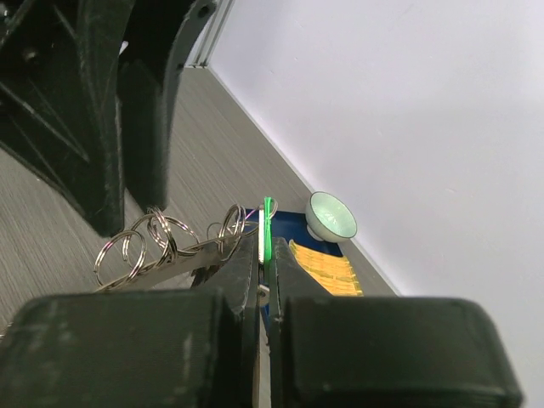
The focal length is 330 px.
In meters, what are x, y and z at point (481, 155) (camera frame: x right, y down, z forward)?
(0.354, -0.082, 0.560)

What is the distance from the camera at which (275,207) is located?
0.65 metres

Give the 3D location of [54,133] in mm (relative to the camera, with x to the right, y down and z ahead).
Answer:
(-94, -30, 141)

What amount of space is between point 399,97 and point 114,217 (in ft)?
1.96

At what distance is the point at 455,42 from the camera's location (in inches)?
21.45

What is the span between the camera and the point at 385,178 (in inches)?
26.72

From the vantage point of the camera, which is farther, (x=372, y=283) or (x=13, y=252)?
(x=372, y=283)

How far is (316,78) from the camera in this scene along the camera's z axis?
0.72 m

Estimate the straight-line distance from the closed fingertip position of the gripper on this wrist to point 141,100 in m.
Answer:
0.10

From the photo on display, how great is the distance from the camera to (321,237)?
632 mm

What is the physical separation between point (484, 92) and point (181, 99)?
0.58 m

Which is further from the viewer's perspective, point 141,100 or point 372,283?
point 372,283

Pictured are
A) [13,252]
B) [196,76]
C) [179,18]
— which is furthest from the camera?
[196,76]

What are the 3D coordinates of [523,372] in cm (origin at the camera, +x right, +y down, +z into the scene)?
(45.4, 30.7, 59.9)

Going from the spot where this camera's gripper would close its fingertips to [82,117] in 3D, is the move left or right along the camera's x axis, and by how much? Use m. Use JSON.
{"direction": "left", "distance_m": 0.076}

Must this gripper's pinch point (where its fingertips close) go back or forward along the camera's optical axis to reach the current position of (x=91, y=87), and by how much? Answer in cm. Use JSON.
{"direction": "back", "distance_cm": 2.3}

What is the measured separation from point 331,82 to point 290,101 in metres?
0.11

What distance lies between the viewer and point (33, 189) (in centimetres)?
43.8

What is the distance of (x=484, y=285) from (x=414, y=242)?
14.2cm

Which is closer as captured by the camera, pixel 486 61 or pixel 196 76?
pixel 486 61

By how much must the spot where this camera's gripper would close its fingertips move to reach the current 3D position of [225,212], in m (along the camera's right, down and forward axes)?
(-0.081, -0.002, 0.438)

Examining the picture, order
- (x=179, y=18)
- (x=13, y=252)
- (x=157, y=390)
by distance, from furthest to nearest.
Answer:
(x=13, y=252)
(x=179, y=18)
(x=157, y=390)

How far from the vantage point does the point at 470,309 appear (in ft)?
0.11

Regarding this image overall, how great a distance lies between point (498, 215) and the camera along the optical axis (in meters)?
0.57

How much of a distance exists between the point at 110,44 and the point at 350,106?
0.62 meters

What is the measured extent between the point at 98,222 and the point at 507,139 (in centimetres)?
60.6

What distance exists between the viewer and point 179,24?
15.6 cm
